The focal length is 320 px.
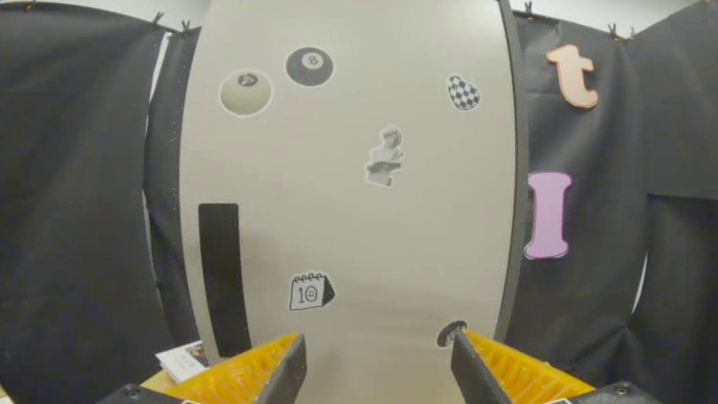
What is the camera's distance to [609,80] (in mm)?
782

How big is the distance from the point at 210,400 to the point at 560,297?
1.084 metres

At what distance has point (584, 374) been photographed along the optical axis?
2.702 feet

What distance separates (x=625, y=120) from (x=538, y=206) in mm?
523

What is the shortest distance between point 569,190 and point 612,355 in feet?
2.586

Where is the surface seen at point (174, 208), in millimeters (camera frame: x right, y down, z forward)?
(-606, 13, 917)

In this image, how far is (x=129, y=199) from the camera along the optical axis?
873 millimetres

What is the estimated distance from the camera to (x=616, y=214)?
0.796 m

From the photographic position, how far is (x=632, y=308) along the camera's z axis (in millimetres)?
769

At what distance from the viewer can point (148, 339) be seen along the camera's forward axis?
85.0 cm

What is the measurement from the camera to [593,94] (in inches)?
31.62

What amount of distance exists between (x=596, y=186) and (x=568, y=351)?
26.96 inches

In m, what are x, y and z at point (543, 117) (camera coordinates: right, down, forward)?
(0.579, -0.320, 0.854)

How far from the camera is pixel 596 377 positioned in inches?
31.63

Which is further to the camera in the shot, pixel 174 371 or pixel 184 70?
pixel 184 70

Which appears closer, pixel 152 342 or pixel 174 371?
pixel 174 371

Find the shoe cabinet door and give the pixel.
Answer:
(342, 203)
